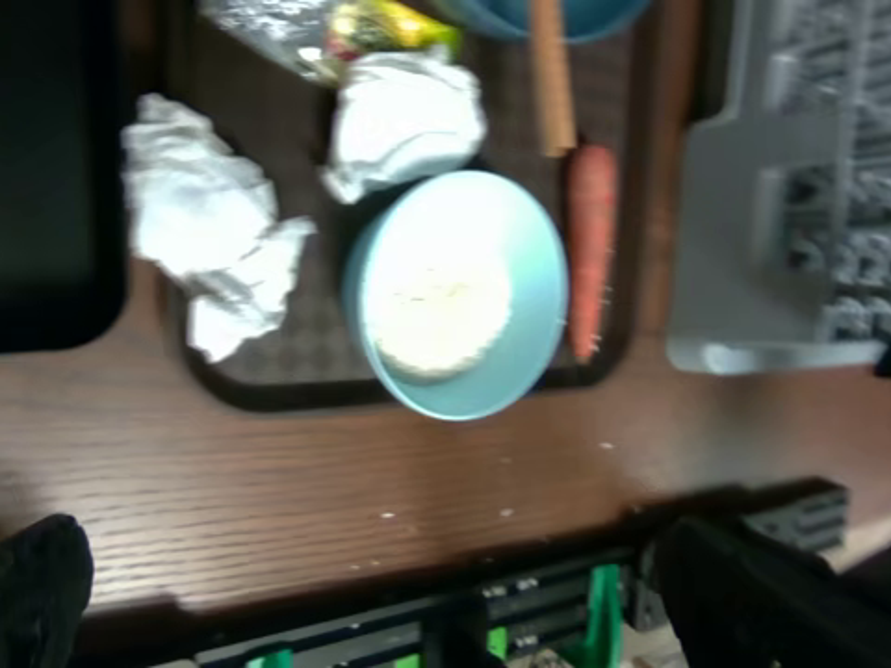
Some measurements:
Q1. What forward distance along the tool axis separates the fingertips from the carrot located at (593, 160)?
A1. Approx. 287 mm.

Q2. Estimate the left/right move needed to align the gripper with the carrot located at (593, 160).
A2. 128 mm to the right, roughly.

Q3. Do you know how far the fingertips are from the brown tray located at (299, 370)?
A3. Roughly 211 mm.

Q4. If I want the jaws centered on the carrot located at (593, 160) vertically in the wrist view, how far up or down do I go?
A4. Nudge it 10 mm up.

